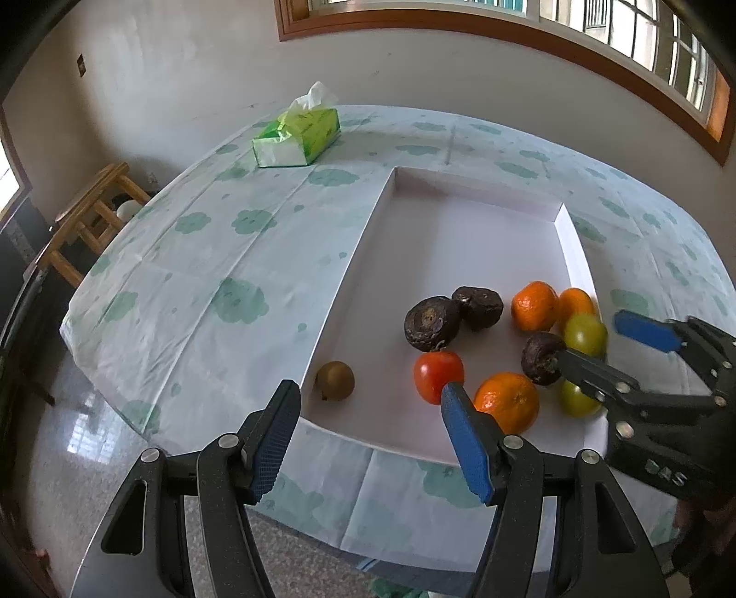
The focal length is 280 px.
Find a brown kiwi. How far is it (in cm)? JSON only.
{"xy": [335, 379], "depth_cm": 16.9}
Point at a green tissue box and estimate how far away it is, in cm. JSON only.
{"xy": [299, 136], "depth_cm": 33.8}
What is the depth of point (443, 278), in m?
0.235
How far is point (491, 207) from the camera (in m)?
0.293
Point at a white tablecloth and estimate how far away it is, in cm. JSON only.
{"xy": [221, 257], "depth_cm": 27.4}
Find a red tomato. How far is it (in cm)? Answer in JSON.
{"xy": [437, 375], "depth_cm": 15.9}
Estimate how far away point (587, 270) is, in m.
0.203
